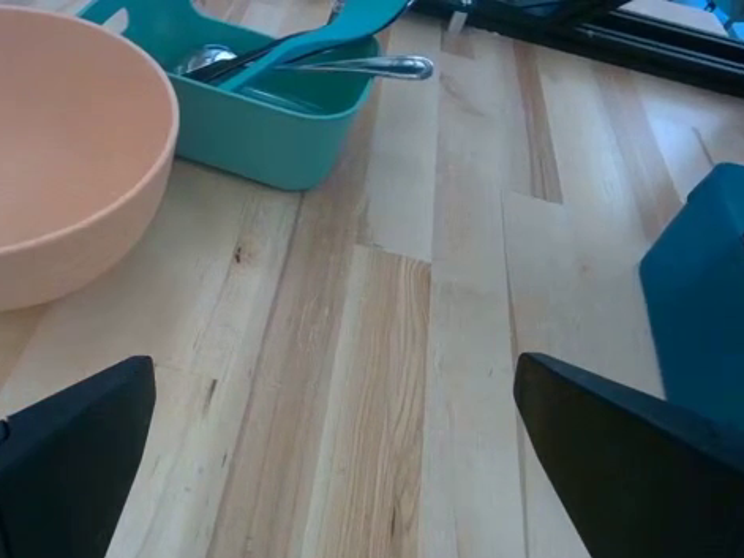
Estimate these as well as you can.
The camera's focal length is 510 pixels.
(1) The teal spatula at (334, 33): still ahead of the fingertips after they advance 0.5 meters in the direction they face? Answer in JSON.
Solution: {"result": false}
(2) wrist camera: gripper needs up or down to point at the teal spatula at (334, 33)? Answer in JSON.
Solution: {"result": "up"}
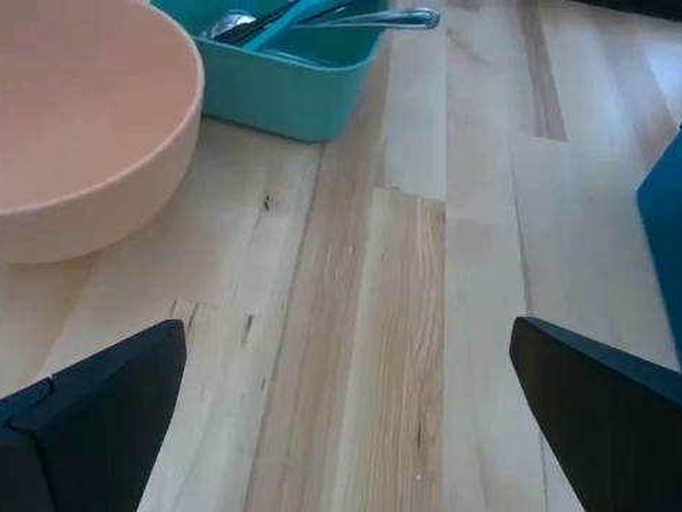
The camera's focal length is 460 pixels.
(3) The bowl at (27, 96): still ahead of the fingertips after they advance 0.35 meters in the direction they face? Answer in JSON.
Solution: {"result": false}
(4) wrist camera: gripper needs up or down to point at the bowl at (27, 96)? Answer in JSON.
Solution: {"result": "up"}
